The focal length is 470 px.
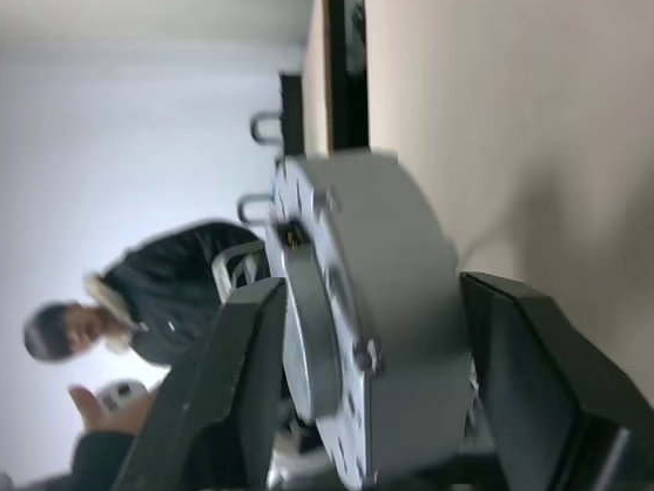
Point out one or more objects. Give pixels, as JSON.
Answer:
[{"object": "person", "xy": [150, 298]}]

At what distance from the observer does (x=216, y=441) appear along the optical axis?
6.7cm

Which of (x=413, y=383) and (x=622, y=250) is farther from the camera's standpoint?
(x=622, y=250)

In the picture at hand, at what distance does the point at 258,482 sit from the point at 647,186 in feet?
0.492

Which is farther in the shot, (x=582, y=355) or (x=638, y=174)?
(x=638, y=174)

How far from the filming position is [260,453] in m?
0.078

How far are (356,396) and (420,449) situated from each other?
0.074ft

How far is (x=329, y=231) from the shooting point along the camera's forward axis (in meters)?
0.105

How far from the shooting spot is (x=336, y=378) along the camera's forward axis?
112mm

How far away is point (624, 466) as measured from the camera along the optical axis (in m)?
0.067

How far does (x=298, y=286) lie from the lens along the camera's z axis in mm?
119

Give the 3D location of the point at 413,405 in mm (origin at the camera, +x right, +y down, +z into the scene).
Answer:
(19, 35, 102)

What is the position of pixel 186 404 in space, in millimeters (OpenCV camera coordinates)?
(-21, 23, 68)

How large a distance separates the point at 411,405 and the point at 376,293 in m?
0.028

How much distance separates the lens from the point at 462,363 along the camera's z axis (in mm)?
100

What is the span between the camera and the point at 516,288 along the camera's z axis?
0.293ft

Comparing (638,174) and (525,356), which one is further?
(638,174)

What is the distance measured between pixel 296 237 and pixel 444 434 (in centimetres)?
6.2
